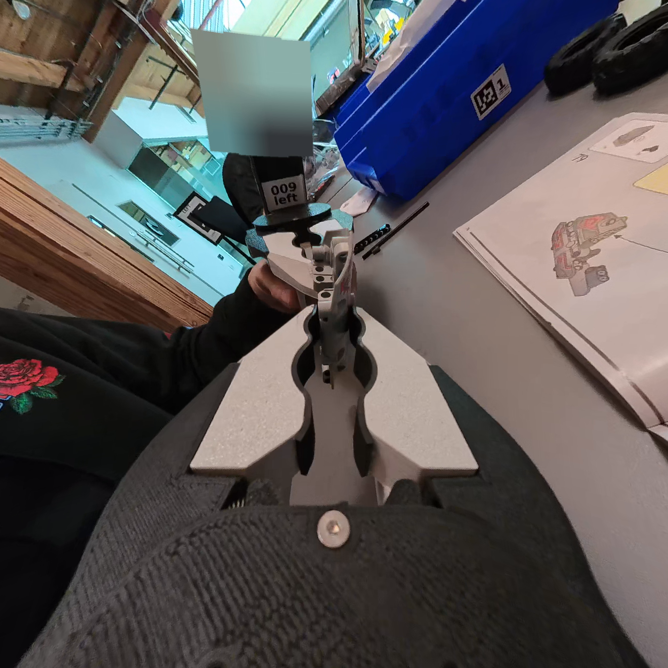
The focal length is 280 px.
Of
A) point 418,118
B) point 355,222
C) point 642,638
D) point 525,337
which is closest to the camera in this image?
point 642,638

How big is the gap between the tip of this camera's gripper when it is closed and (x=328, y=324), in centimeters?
3.5

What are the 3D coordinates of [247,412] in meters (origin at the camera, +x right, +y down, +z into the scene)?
(-0.024, 0.021, 0.077)

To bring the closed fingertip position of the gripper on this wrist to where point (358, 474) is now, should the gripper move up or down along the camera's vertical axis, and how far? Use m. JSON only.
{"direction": "down", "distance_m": 0.102}

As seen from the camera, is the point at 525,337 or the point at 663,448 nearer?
the point at 663,448

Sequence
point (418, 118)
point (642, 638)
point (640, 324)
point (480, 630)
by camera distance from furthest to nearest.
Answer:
point (418, 118)
point (640, 324)
point (642, 638)
point (480, 630)

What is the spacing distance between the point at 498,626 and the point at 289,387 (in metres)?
0.06

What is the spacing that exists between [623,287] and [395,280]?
167 mm

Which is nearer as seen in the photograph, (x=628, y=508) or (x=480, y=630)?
(x=480, y=630)

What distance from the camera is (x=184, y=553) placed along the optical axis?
0.153 feet

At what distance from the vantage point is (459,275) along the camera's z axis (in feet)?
0.72

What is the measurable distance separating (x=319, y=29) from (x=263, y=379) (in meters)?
6.51

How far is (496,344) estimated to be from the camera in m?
0.16

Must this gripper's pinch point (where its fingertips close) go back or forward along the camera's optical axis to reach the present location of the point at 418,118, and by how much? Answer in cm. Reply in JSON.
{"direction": "forward", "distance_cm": 15.4}

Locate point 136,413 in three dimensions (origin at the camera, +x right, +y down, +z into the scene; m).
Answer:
(-0.216, 0.087, 0.305)

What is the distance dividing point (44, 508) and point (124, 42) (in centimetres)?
557.7

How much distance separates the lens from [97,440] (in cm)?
27.0

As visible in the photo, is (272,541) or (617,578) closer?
(272,541)

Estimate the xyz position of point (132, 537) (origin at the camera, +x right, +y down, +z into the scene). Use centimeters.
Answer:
(-3.7, 3.8, 5.2)

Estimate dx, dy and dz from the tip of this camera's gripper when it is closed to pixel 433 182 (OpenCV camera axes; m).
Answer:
(0.123, -0.174, 0.196)

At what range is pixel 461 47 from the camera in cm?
27.8

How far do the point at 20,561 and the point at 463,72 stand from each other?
560mm

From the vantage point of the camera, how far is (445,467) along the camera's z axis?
2.50 inches

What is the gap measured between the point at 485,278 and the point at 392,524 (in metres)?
0.19

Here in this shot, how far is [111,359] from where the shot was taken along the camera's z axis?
349 mm

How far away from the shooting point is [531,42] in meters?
0.29

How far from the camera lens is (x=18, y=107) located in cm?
329.2
